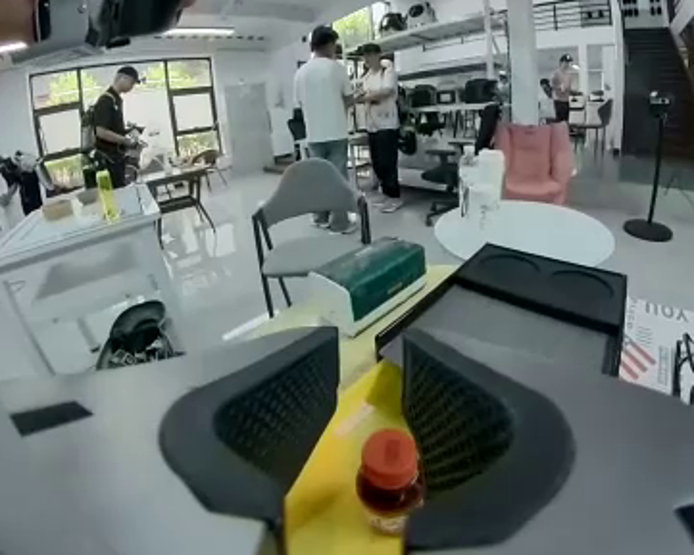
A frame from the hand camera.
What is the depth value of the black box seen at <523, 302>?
Roughly 12.4 in.
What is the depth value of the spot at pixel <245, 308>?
Roughly 76.4 in.
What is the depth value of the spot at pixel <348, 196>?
Roughly 53.6 in.
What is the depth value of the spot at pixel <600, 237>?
Roughly 24.5 in.
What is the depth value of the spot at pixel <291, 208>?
Roughly 56.4 in.
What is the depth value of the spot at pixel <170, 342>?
Roughly 53.2 in.
